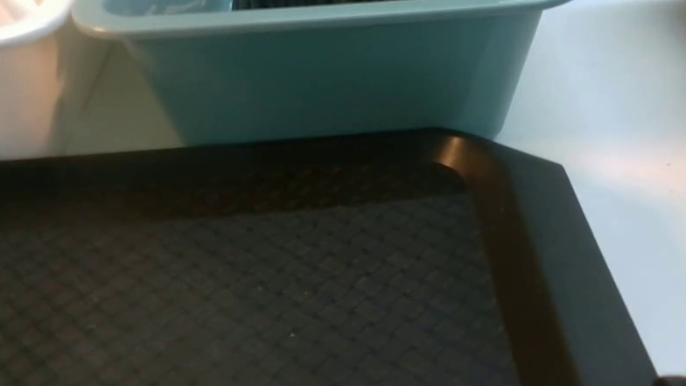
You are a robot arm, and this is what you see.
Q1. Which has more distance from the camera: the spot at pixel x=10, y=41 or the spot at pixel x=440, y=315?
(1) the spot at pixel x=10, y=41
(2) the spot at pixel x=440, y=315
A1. 1

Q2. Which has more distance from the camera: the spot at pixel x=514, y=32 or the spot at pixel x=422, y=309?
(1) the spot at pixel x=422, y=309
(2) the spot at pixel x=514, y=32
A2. 2

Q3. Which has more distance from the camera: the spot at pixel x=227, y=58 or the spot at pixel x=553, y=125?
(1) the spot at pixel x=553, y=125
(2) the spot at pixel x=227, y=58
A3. 1

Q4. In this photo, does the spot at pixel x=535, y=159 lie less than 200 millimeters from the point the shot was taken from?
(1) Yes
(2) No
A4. 2

